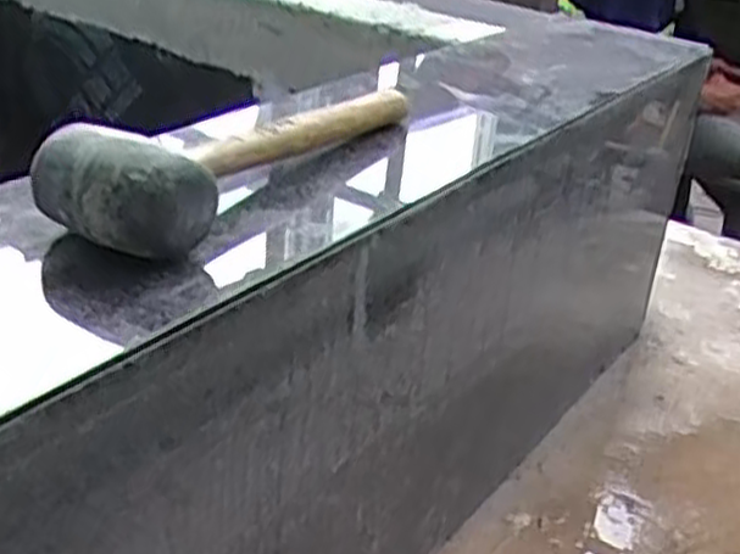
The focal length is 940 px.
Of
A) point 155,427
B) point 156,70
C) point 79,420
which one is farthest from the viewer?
point 156,70

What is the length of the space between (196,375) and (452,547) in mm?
509

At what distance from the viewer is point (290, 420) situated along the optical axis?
60.1 cm

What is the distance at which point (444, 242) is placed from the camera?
2.300 feet

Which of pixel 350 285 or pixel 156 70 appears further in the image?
pixel 156 70

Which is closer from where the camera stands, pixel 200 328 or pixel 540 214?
pixel 200 328

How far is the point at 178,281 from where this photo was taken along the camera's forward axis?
20.27 inches

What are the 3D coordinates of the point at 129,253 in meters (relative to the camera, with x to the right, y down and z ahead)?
(-0.134, -0.013, 0.530)

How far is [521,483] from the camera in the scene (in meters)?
1.015

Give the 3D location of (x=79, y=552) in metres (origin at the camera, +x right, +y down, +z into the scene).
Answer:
(-0.146, 0.139, 0.477)

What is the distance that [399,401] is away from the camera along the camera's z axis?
2.408 ft

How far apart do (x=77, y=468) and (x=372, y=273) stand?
0.242 meters

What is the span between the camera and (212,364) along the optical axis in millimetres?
513

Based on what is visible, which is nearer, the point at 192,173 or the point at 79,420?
the point at 79,420

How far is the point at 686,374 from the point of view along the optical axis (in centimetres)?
126.8

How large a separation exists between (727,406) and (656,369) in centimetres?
10.5

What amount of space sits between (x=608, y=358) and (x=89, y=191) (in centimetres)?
91.9

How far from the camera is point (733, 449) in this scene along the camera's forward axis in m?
1.112

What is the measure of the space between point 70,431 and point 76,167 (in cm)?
15.2

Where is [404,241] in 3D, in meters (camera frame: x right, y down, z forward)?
(0.023, -0.024, 0.642)

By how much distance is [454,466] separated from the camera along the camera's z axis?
0.937m

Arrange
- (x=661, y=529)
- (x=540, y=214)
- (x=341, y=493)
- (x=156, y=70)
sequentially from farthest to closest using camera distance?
(x=156, y=70), (x=661, y=529), (x=540, y=214), (x=341, y=493)

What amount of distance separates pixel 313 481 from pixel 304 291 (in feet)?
0.530
